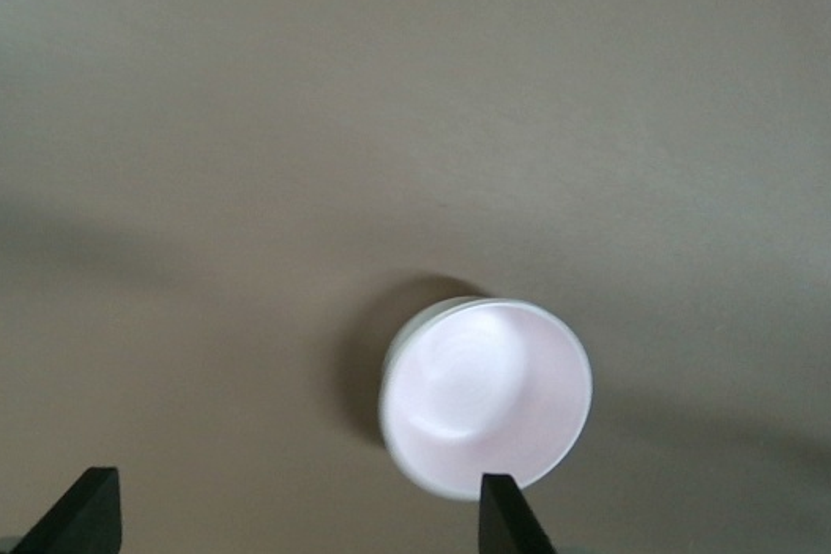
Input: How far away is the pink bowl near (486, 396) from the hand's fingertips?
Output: ~21.4 cm
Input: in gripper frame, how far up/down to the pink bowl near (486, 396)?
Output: 2.4 cm down
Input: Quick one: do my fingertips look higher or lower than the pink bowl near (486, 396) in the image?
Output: lower
